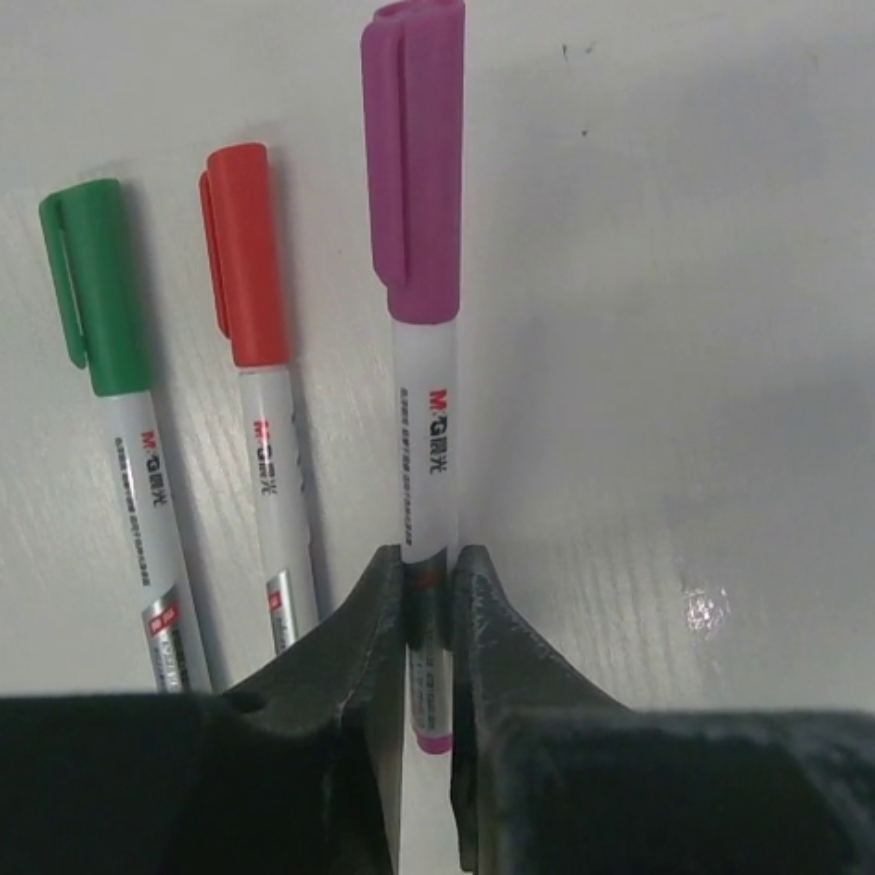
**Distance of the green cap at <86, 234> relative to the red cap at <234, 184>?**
Approximately 30 mm

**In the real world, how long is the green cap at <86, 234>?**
Approximately 39 mm

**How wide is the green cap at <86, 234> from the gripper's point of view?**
Approximately 14 mm

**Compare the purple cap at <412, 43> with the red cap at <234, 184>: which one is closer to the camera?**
The purple cap

